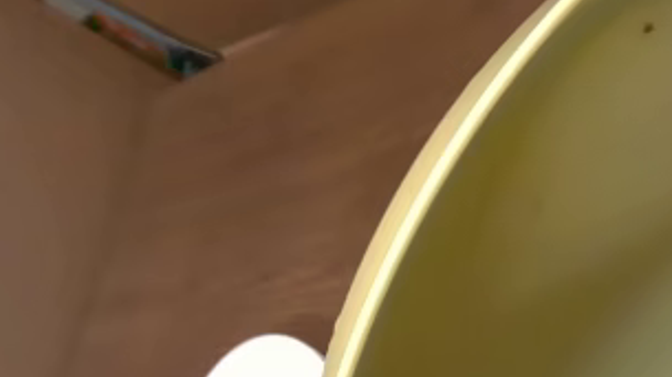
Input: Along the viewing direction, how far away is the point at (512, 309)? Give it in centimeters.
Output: 10.6 centimeters
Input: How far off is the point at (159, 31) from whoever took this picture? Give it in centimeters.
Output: 79.5 centimeters
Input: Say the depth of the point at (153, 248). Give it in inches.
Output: 28.3 inches
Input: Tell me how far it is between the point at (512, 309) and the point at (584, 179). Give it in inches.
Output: 0.9 inches
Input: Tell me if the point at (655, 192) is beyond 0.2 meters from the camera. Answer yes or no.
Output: no
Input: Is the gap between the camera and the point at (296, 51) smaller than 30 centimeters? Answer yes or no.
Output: no
